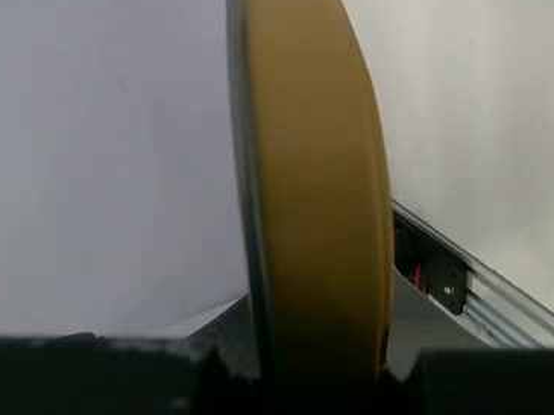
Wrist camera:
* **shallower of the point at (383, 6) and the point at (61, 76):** the point at (383, 6)
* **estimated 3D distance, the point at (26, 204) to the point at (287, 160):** 80.5 centimeters
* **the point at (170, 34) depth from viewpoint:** 78.0 centimeters
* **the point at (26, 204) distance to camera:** 80.6 centimeters
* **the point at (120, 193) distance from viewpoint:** 85.9 centimeters
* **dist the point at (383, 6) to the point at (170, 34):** 32.3 centimeters
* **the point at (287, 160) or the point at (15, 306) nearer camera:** the point at (287, 160)
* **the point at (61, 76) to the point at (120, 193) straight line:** 18.4 centimeters
